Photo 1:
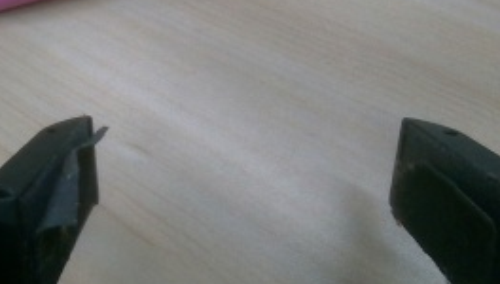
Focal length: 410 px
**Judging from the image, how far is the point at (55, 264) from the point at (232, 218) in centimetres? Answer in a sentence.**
It comes to 6.1 cm.

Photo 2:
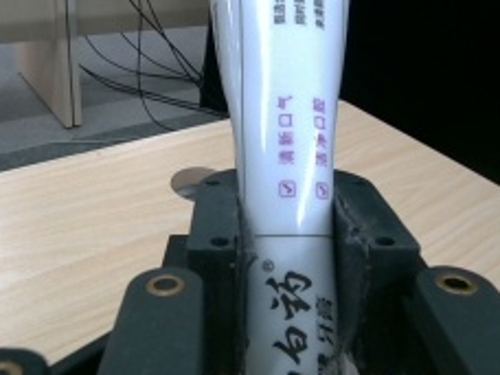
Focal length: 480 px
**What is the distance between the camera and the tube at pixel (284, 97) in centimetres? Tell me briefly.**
Roughly 8.9 cm from the viewpoint.

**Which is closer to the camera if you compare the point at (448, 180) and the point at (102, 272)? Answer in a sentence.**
The point at (102, 272) is closer.

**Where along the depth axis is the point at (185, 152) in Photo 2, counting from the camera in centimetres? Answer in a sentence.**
It's 43.1 cm away.

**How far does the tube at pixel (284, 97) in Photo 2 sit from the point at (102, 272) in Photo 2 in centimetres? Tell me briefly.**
roughly 24.0 cm

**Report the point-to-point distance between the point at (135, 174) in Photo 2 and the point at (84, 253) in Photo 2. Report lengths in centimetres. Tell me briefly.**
Just about 9.7 cm.

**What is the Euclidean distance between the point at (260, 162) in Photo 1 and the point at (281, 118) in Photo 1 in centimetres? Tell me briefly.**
Best guess: 1.7 cm.

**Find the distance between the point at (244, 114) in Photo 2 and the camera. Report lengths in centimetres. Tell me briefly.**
About 9.0 cm.

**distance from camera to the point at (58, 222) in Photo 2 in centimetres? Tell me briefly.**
Looks like 32.7 cm.

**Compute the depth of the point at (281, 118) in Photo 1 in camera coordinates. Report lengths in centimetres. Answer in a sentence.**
It's roughly 13.9 cm from the lens.

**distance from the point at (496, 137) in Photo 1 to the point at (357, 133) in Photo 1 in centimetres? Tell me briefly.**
Roughly 4.3 cm.

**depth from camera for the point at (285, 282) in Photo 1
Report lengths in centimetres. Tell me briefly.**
12.1 cm, roughly.

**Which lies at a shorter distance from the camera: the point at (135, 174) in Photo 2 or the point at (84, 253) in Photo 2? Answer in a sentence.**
The nearer one is the point at (84, 253) in Photo 2.

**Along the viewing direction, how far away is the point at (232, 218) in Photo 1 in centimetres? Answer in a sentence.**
The depth is 12.7 cm.

